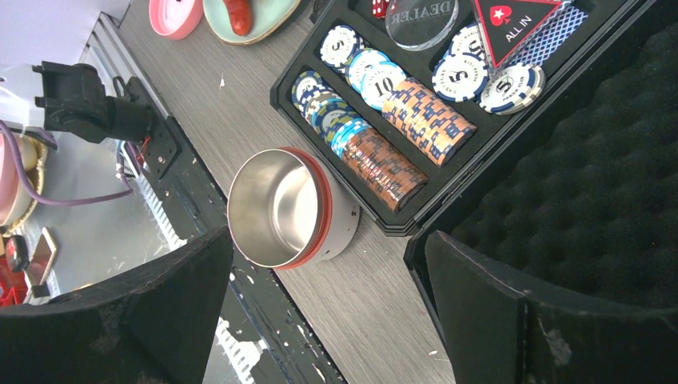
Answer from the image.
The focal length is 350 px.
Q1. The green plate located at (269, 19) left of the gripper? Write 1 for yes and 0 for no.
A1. 1

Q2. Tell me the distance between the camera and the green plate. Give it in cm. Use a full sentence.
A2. The depth at the green plate is 42.3 cm.

